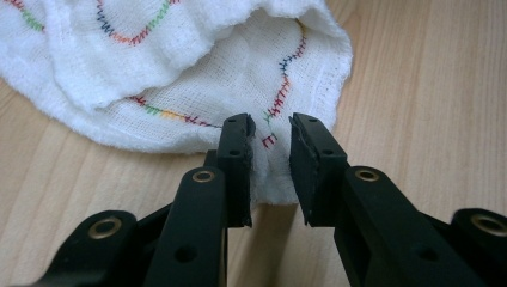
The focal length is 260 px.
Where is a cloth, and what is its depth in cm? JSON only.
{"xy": [141, 69], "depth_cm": 10.6}
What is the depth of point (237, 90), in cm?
10.9
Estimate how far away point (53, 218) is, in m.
0.101
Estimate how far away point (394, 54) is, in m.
0.135
